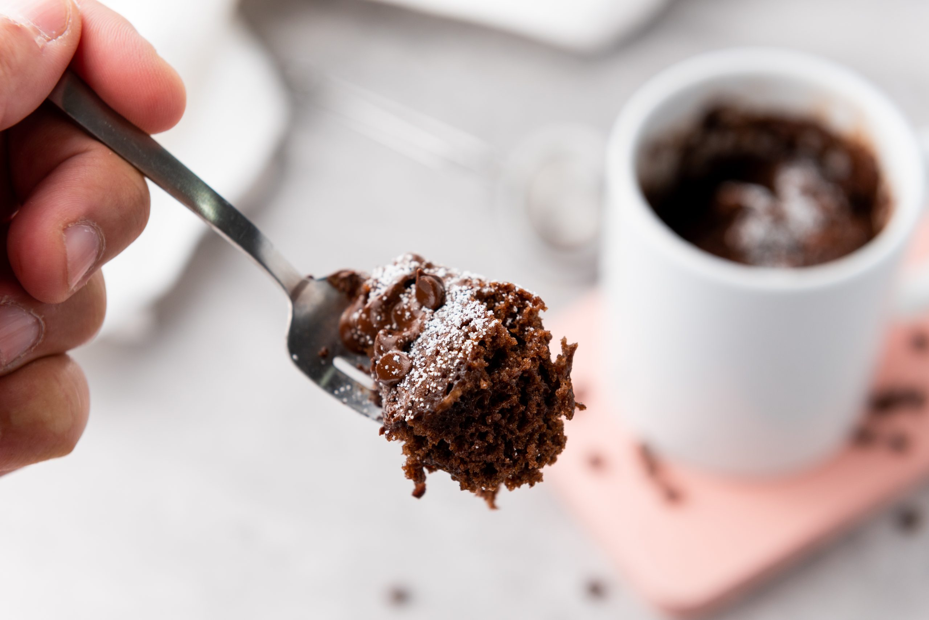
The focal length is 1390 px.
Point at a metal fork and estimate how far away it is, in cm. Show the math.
Position in the image: (238, 232)
Endpoints: (65, 73), (380, 416)
Apparent size = √((380 - 65)² + (416 - 73)²) = 466 px
Real size ≈ 7.7 cm
Depth = focal length · real size / apparent size = 1390 · 7.7 / 466 = 23.0 cm
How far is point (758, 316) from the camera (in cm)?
26.5
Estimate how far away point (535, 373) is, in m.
0.208
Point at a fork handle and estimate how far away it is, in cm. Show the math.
Position in the image: (171, 175)
Endpoints: (58, 82), (301, 287)
Apparent size = √((301 - 58)² + (287 - 82)²) = 318 px
Real size ≈ 5.2 cm
Depth = focal length · real size / apparent size = 1390 · 5.2 / 318 = 22.7 cm
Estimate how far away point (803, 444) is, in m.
0.306
